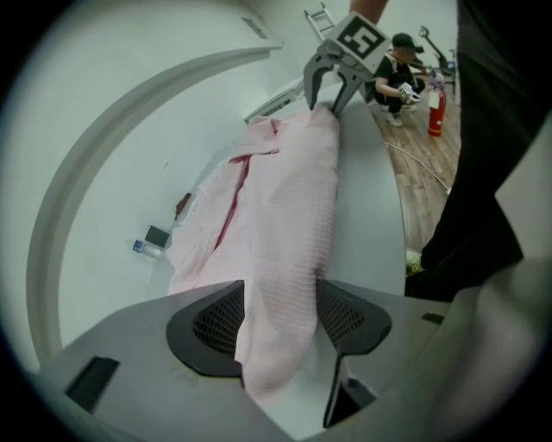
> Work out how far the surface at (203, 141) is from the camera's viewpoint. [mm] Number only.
824
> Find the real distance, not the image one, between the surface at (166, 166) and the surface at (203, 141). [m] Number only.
0.344
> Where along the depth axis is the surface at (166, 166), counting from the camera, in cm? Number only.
64.6
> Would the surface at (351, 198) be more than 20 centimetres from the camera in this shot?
No.
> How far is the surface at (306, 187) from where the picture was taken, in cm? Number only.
12.2
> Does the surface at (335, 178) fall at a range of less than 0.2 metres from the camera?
Yes.
